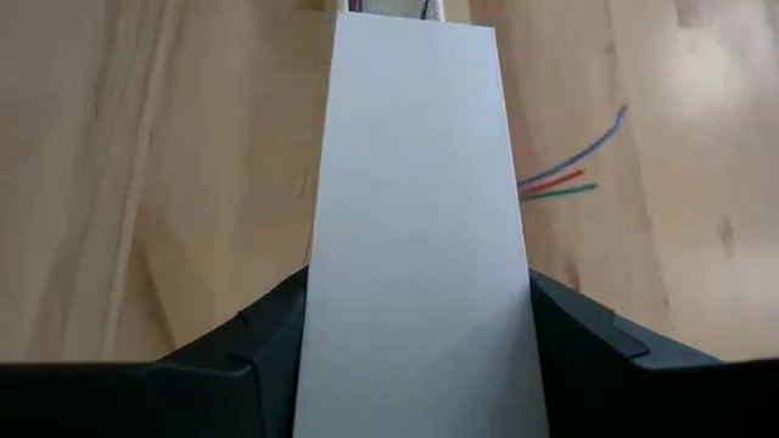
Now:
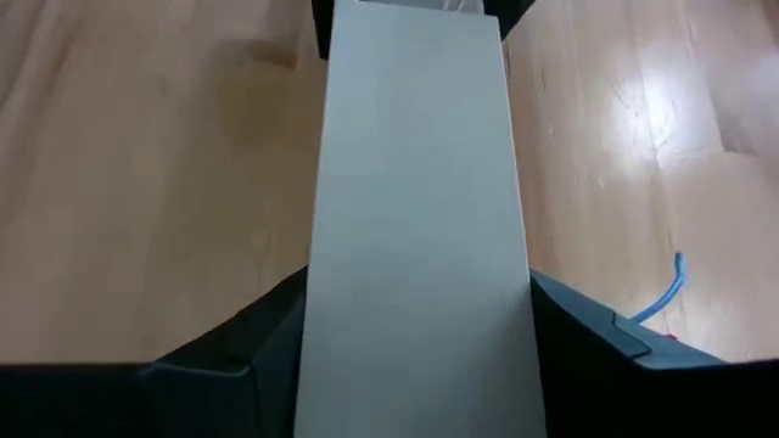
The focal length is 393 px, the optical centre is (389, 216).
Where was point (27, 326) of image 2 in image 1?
[188, 182]
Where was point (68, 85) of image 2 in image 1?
[190, 49]
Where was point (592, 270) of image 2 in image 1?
[551, 132]
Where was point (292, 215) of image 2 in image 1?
hidden
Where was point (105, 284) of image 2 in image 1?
[225, 157]
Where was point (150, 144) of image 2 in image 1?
[240, 77]
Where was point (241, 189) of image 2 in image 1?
[297, 98]
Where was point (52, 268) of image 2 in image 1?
[196, 151]
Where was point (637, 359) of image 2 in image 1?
on the gripper
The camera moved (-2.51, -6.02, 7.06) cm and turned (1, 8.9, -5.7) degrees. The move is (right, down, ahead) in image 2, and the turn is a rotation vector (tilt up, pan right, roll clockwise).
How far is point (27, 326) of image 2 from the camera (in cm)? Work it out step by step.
Match in image 1: (188, 182)
Lens distortion: small
Corrected for the turn = (188, 182) rotated by (-1, -8.9, 5.7) degrees = (109, 161)
Disparity in y = 161 - 326 = -165 px
Pixels from centre = 161 - 216 = -55 px
Depth = (focal length * move down - pixels from centre * move ahead) / disparity = (393 * (-6.02) - (-55) * 7.06) / (-165) = (-2365.86 - (-388.3)) / (-165) = -1977.56 / (-165) = 12.0 cm
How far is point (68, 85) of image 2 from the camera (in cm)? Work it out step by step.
Match in image 1: (190, 49)
Lens distortion: small
Corrected for the turn = (190, 49) rotated by (-1, -8.9, 5.7) degrees = (128, 18)
Disparity in y = 18 - 85 = -67 px
Pixels from centre = 18 - 216 = -198 px
Depth = (focal length * move down - pixels from centre * move ahead) / disparity = (393 * (-6.02) - (-198) * 7.06) / (-67) = (-2365.86 - (-1397.88)) / (-67) = -967.98 / (-67) = 14.4 cm
